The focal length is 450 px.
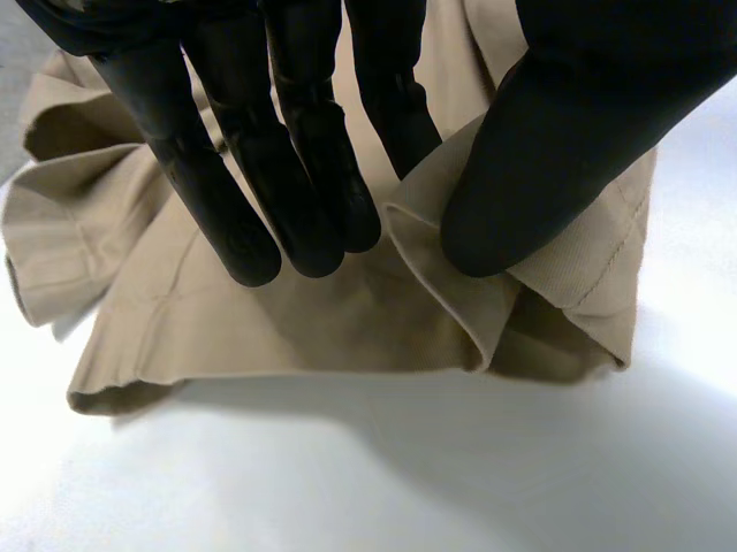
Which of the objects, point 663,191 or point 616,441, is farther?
point 663,191

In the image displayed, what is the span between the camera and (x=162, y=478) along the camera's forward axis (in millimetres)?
176

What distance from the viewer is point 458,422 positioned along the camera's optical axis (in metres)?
0.149

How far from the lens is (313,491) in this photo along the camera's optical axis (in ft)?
0.502

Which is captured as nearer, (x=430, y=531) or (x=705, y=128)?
(x=430, y=531)

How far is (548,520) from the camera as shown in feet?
0.415

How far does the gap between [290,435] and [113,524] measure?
0.080 metres

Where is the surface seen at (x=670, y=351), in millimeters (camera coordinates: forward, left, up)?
(138, -93, -22)

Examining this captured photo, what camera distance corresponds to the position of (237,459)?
0.556 ft

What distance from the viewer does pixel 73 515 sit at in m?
0.182

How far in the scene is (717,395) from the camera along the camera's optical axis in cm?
12.9

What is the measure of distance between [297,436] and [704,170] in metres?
0.179

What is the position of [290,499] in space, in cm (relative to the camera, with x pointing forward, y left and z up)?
(15.4, 2.7, -7.6)

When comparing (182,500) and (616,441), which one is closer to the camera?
(616,441)

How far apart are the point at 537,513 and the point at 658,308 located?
0.076m

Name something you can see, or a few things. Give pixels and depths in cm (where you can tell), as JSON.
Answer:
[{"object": "cloth", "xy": [287, 322]}, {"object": "table", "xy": [404, 484], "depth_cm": 14.4}]

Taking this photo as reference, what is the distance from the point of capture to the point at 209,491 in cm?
16.7
